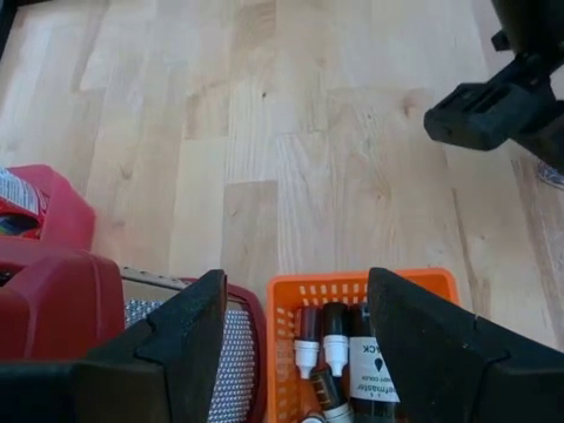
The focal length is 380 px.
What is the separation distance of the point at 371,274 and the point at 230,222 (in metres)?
0.23

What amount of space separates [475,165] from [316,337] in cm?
18.7

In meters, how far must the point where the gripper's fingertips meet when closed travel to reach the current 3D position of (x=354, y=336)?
0.16

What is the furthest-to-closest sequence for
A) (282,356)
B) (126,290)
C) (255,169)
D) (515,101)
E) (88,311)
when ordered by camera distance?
1. (255,169)
2. (282,356)
3. (515,101)
4. (126,290)
5. (88,311)

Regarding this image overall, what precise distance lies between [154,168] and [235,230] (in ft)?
0.35

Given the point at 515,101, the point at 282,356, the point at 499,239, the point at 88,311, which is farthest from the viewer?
the point at 499,239

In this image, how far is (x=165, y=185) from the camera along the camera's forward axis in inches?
13.79

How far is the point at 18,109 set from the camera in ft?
1.37

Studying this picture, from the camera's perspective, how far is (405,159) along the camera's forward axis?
1.063 feet

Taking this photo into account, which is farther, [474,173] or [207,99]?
[207,99]

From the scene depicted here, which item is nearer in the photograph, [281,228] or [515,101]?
[515,101]

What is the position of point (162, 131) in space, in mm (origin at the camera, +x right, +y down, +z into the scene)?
(-120, -80, 374)

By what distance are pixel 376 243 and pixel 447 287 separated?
0.08 metres

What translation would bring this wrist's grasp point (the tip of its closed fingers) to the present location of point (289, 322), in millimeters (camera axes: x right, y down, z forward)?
(2, 57, 155)

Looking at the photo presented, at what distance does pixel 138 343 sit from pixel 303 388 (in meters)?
0.23

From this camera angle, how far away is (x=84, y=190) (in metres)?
0.36

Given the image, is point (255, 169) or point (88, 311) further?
point (255, 169)

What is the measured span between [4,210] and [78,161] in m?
0.13

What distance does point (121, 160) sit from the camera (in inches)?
14.51

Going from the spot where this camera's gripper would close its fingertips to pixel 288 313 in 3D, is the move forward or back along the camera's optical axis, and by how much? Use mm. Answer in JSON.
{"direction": "forward", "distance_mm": 154}

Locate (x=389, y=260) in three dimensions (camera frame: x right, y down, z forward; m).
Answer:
(0.081, 0.037, 0.295)

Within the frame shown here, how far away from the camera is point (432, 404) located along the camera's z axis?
74 millimetres

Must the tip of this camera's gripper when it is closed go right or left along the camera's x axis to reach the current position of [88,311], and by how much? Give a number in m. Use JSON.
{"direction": "left", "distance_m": 0.062}

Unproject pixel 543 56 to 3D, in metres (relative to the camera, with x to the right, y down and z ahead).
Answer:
(0.147, -0.087, 0.222)

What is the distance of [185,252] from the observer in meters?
0.32

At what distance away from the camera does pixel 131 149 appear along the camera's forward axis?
0.37m

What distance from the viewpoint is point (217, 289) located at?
0.291 feet
